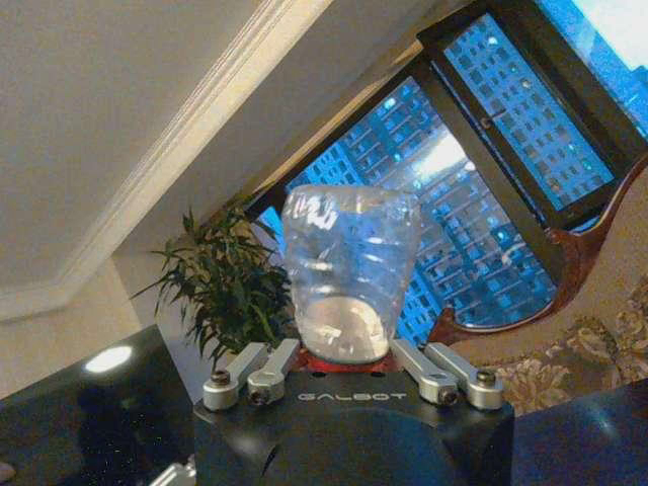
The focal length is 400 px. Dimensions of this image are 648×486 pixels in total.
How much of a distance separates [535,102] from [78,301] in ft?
10.751

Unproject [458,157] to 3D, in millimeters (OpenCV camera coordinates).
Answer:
(846, -536, 2422)

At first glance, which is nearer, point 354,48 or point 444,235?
point 354,48

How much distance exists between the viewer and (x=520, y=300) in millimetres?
2342

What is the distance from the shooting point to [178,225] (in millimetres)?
2758

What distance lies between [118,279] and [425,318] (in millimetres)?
2060

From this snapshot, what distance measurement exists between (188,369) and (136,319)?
1.570 ft

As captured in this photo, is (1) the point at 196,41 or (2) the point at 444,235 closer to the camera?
(1) the point at 196,41

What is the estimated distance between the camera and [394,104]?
257.6 centimetres

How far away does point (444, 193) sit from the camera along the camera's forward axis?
248.5cm

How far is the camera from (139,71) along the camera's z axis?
68.02 inches

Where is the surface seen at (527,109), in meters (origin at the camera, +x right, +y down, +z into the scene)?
(1.129, -0.737, 2.147)

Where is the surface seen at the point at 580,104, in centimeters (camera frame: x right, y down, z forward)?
(134.5, -72.3, 202.9)

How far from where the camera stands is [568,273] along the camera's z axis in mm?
1509

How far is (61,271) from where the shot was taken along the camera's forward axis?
2905 millimetres

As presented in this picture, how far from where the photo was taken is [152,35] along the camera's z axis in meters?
1.610

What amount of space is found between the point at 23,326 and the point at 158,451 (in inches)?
59.21

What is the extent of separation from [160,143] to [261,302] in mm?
1043

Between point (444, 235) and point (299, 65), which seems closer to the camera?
point (299, 65)

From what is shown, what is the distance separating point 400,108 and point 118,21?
1.675m

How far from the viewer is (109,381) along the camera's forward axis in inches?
87.92
